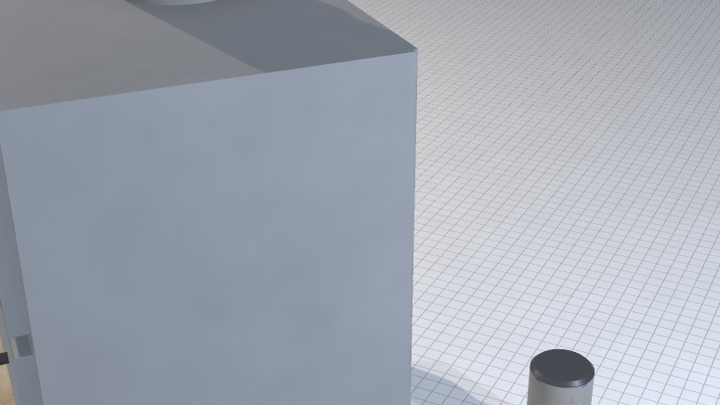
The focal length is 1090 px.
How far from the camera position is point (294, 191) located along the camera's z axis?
62.6 centimetres

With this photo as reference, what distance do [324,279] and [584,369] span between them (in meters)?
0.544

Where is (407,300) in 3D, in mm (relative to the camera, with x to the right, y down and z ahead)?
(30, 62, 691)

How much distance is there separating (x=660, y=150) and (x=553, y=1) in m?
0.919

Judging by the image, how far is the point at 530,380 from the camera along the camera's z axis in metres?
1.134

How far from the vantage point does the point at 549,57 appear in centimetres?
236.5

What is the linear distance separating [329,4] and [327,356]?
8.86 inches

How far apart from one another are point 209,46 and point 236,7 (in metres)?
0.078

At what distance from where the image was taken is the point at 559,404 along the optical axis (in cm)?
111.5

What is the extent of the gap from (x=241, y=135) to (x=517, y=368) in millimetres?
818

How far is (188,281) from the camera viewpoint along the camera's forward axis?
24.54 inches

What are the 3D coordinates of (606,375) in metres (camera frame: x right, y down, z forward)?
(0.297, 0.209, 1.322)

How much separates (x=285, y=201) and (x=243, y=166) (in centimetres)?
3.5

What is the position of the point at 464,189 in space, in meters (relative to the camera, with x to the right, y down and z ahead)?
(0.171, -0.020, 1.781)

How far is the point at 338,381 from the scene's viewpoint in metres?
0.697

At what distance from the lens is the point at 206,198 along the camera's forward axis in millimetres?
606

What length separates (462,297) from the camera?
4.866 feet

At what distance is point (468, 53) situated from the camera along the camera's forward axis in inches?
94.08
